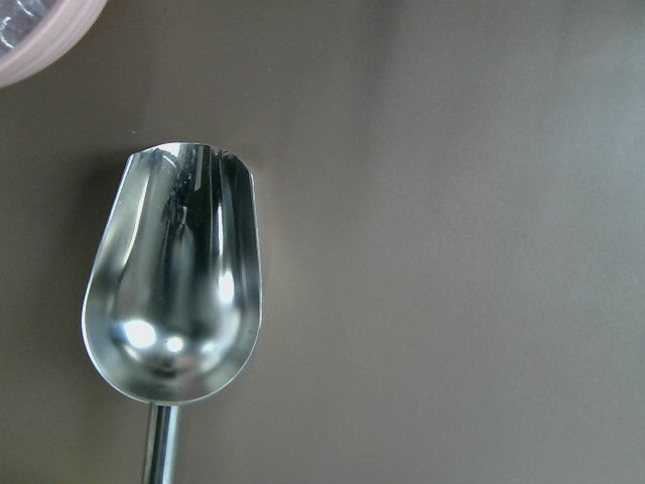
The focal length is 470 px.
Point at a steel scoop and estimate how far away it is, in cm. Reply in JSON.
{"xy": [172, 292], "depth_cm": 27.2}
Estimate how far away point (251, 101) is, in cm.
27.9
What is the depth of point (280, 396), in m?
0.316
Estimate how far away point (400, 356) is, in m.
0.316
